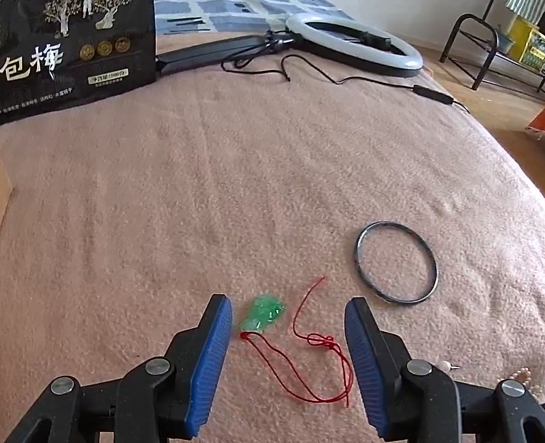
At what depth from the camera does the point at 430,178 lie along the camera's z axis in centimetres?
30.0

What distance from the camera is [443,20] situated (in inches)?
63.26

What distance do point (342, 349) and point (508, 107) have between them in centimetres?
199.5

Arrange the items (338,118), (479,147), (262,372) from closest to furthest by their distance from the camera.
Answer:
(262,372) → (338,118) → (479,147)

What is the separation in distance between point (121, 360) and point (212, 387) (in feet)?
0.324

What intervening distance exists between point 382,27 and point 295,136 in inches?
70.58

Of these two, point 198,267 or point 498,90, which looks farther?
point 498,90

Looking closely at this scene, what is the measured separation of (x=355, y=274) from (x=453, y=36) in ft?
6.402

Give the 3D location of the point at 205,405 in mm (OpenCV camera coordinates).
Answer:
(-18, 49, 76)

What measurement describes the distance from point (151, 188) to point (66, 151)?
0.101 m

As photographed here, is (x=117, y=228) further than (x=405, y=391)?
Yes

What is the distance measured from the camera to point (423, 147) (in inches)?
13.04

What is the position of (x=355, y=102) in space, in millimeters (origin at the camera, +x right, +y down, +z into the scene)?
(99, -144, 369)

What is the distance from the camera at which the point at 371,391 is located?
0.078 meters

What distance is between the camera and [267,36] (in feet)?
1.347

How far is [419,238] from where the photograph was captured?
241mm

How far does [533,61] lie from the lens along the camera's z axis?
4.719ft

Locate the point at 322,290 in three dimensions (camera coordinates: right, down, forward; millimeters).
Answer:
(32, 44, 203)

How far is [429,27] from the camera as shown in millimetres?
1642

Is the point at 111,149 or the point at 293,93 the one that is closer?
the point at 111,149

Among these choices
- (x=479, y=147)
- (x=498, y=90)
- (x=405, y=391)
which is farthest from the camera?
(x=498, y=90)

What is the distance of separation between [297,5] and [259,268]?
791mm

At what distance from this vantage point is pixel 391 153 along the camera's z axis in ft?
1.016
